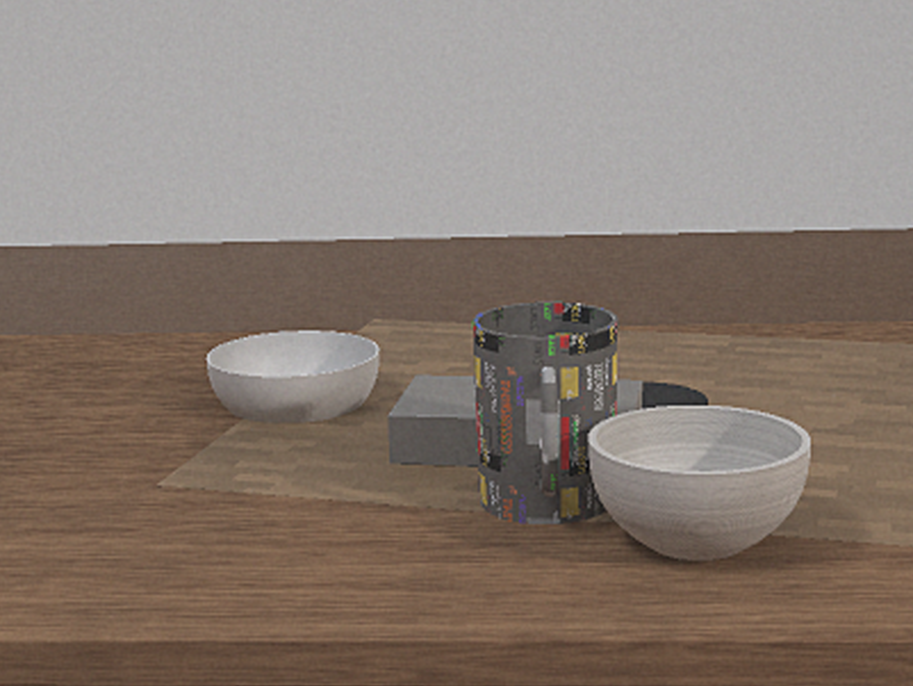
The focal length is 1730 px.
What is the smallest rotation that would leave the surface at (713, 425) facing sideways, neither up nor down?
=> 4°
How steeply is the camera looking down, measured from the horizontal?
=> 15°
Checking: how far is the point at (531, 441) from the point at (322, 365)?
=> 359 mm
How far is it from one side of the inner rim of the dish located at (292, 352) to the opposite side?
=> 126 mm
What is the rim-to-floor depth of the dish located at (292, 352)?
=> 32 mm
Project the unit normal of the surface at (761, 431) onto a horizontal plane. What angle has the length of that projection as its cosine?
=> 4°
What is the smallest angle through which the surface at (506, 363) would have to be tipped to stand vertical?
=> 0°
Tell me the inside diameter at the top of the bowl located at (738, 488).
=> 116 mm
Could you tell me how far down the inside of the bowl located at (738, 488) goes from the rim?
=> 62 mm
